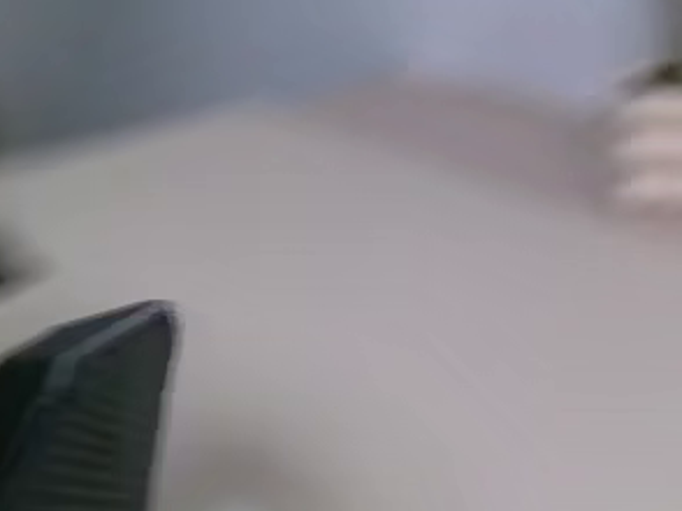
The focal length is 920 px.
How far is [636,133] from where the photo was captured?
57.2 cm

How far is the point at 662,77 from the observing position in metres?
0.593

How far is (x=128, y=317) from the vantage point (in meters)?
0.094

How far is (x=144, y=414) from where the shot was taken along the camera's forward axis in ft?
0.303

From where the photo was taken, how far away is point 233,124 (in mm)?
823

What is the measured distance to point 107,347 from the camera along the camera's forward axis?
0.274ft

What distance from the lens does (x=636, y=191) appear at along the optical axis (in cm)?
58.4

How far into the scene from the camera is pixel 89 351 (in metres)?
0.080

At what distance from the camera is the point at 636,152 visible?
57.5cm
